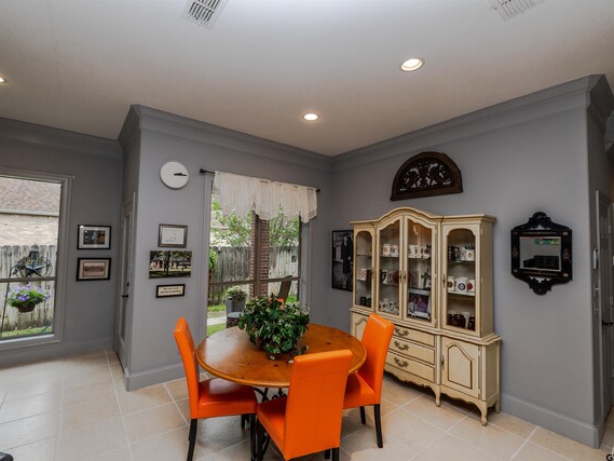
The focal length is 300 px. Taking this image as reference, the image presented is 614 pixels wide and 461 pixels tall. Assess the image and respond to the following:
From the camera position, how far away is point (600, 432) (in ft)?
8.22

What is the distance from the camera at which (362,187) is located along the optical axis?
4.40 metres

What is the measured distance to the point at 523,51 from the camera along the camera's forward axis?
2.19 metres

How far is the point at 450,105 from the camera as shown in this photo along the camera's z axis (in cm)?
301

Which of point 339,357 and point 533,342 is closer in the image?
point 339,357

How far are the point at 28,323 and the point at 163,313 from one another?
2110 millimetres

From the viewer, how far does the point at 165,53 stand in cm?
220

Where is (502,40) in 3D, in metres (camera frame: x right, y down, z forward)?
(1.30, -1.27, 2.07)

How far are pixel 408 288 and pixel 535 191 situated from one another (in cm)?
148

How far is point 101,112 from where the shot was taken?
10.7 ft

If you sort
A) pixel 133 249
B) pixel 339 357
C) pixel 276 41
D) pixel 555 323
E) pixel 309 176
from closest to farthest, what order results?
1. pixel 339 357
2. pixel 276 41
3. pixel 555 323
4. pixel 133 249
5. pixel 309 176

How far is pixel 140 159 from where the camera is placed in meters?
3.14

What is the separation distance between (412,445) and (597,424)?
1.48 m

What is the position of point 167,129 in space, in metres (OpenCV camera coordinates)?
(-1.53, -1.11, 3.27)

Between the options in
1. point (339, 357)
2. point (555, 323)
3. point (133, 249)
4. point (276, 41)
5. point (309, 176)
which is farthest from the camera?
point (309, 176)

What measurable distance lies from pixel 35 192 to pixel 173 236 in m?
2.17

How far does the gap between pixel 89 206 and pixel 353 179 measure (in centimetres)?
373

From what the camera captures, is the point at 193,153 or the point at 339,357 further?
the point at 193,153

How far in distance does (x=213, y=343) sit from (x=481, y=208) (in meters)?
2.88

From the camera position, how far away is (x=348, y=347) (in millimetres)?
2376

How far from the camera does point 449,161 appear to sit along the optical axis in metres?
3.41

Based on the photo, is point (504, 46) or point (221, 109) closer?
point (504, 46)

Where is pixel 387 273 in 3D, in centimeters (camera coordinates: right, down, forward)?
(96, 51, 364)
